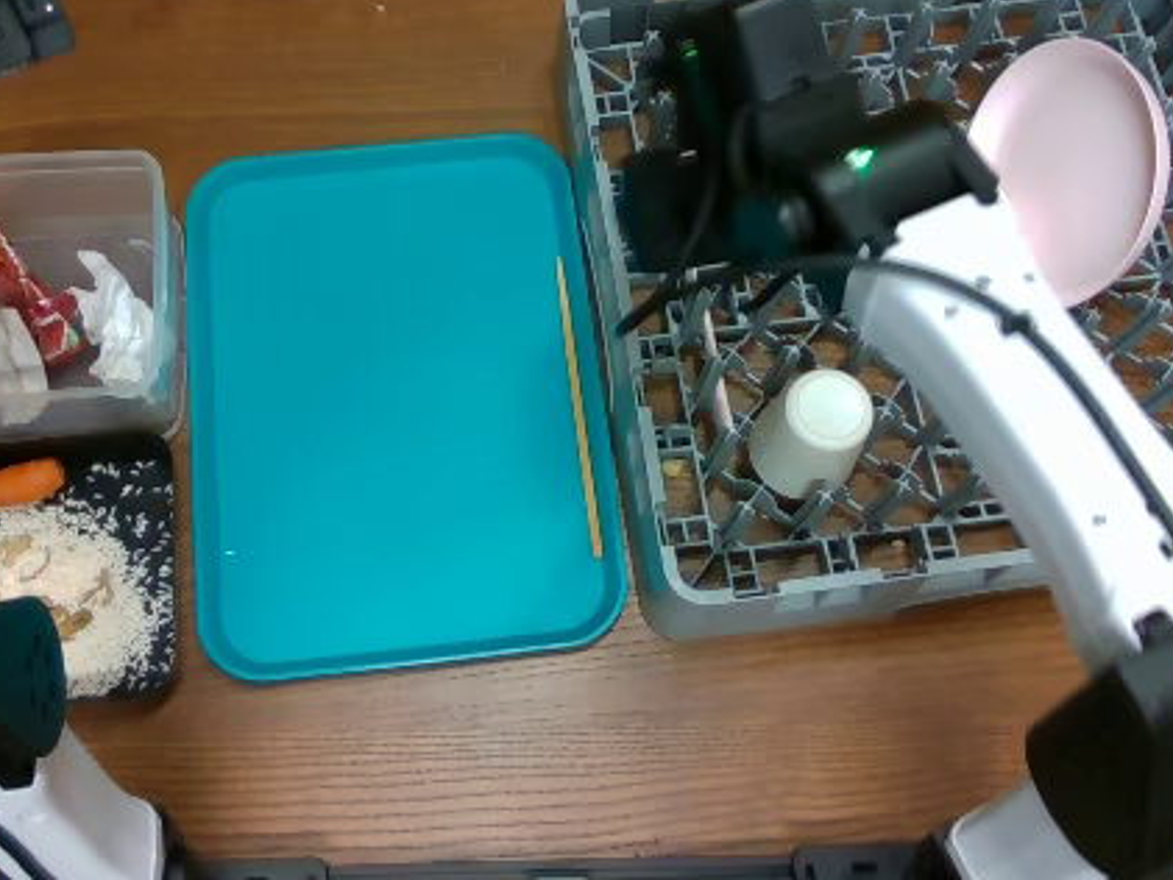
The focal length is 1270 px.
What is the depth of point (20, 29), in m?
0.617
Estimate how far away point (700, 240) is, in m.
0.685
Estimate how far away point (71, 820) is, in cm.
57.8
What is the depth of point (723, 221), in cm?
65.3
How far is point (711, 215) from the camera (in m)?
0.651
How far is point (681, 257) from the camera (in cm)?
69.7
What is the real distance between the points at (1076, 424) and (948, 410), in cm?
5.8
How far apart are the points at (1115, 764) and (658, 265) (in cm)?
34.3
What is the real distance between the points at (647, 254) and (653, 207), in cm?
2.6
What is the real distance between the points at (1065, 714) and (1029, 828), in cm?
15.5
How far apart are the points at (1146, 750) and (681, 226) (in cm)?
36.1
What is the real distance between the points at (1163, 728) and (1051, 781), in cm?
9.3
